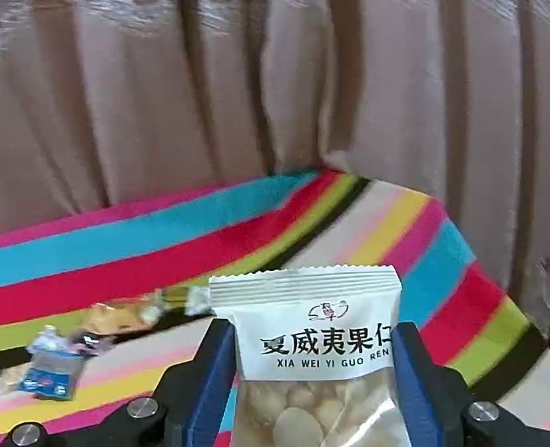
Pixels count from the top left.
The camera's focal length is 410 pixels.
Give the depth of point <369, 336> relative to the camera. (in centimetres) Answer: Point <369, 336> sits 12.3 cm from the camera.
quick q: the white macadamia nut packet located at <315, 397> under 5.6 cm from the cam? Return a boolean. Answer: False
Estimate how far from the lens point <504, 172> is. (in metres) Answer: In camera coordinates, point <504, 172> has a depth of 0.810 m.
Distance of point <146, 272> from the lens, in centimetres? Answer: The distance from the camera to point <146, 272> is 66.4 cm.
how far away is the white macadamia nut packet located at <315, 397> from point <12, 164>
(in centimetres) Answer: The segment joining point <12, 164> and the white macadamia nut packet located at <315, 397> has a length of 64.1 cm.
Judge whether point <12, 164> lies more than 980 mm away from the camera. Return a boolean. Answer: False
